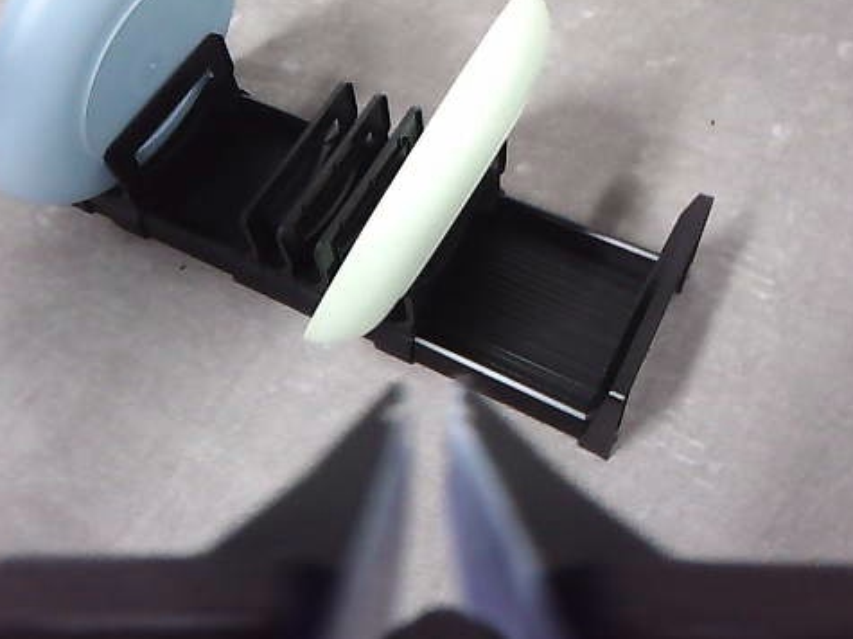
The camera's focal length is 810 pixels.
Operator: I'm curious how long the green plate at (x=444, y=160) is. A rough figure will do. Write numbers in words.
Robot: seventeen centimetres
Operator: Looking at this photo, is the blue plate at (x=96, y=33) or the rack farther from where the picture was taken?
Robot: the rack
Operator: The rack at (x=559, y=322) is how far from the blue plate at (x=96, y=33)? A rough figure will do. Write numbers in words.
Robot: twenty-seven centimetres
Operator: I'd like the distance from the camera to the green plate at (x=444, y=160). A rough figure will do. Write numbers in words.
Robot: twenty-nine centimetres
